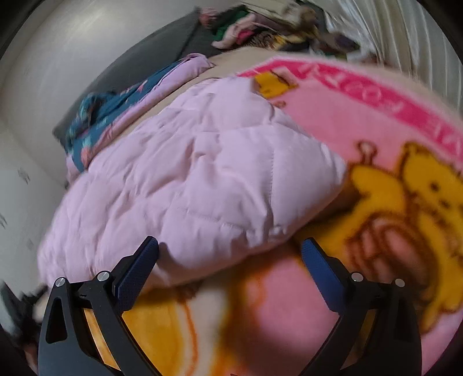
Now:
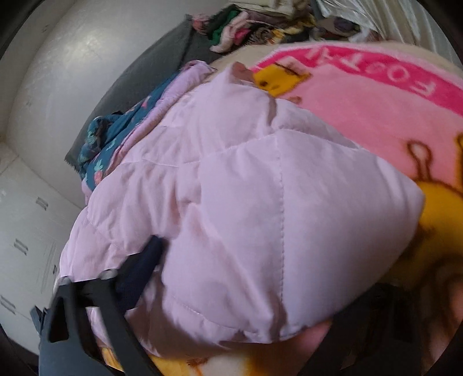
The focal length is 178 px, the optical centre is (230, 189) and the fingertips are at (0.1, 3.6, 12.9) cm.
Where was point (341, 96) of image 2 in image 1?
[318, 106]
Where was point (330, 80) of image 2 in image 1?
[313, 92]
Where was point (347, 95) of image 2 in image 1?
[323, 106]
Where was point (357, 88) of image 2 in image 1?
[333, 101]
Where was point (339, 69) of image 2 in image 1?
[323, 84]
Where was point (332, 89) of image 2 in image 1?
[312, 100]
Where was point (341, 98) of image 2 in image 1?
[318, 107]
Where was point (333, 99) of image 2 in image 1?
[311, 107]
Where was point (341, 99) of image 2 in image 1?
[317, 108]
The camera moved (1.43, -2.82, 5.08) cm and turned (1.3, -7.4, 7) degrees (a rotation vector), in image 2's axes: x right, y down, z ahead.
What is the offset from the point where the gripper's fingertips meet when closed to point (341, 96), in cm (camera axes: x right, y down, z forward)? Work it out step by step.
In image 1: (318, 106)
Lens distortion: too large to triangulate
Estimated depth ≈ 14.9 cm
Right of the camera ≈ 12.4 cm
Down from the camera ≈ -10.4 cm
From the fingertips = (right, down, depth) − fingertips = (12.4, -10.4, 14.9) − (0.1, 3.6, 12.9) = (12.3, -14.0, 2.0) cm
Between the fingers? no
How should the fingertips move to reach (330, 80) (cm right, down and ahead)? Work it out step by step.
In image 1: (313, 92)
Lens distortion: too large to triangulate
Estimated depth ≈ 17.7 cm
Right of the camera ≈ 13.5 cm
Down from the camera ≈ -14.7 cm
From the fingertips = (right, down, depth) − fingertips = (13.5, -14.7, 17.7) − (0.1, 3.6, 12.9) = (13.4, -18.3, 4.8) cm
Between the fingers? no
